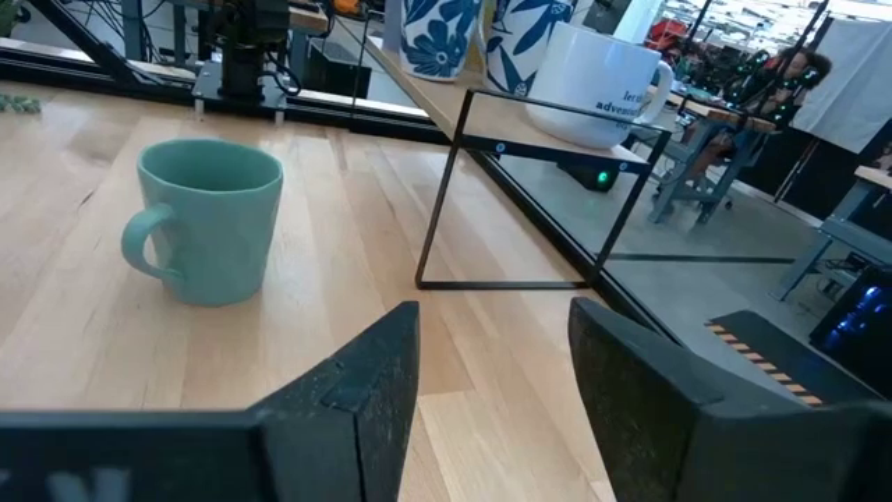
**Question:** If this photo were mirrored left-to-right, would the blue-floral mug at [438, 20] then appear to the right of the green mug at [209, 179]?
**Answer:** No.

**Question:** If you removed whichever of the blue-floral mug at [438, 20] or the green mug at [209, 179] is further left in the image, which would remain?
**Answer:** The blue-floral mug.

